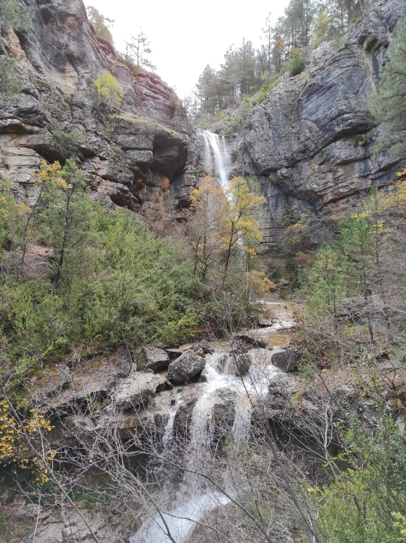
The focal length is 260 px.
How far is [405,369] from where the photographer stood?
445 centimetres

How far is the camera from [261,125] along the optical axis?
65.3 feet

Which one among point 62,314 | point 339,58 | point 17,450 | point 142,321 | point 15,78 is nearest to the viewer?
point 17,450

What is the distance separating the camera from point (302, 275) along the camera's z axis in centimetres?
1290

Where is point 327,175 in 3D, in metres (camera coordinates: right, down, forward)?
(7.72, -5.99, 15.95)

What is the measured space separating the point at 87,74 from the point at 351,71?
15.6 meters

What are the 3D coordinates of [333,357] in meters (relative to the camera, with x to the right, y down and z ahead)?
(2.81, 1.84, 5.50)

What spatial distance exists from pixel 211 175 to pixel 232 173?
2077mm

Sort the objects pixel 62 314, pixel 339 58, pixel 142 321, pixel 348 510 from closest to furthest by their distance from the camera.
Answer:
1. pixel 348 510
2. pixel 62 314
3. pixel 142 321
4. pixel 339 58

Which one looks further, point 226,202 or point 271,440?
point 226,202

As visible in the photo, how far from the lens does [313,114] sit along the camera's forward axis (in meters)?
16.3

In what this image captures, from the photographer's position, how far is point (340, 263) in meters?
7.96

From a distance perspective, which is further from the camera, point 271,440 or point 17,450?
point 17,450

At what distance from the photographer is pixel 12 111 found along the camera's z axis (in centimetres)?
1068

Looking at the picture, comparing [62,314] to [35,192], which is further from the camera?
[35,192]

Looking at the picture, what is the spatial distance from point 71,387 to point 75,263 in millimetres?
3651

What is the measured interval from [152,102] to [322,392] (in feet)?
70.9

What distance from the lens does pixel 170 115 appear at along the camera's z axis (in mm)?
19656

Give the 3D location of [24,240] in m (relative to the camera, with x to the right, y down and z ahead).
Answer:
(-4.97, -0.88, 7.15)

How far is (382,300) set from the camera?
5191mm

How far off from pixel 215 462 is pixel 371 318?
3877 millimetres

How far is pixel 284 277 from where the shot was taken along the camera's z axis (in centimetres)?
1870

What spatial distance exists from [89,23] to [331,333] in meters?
23.0
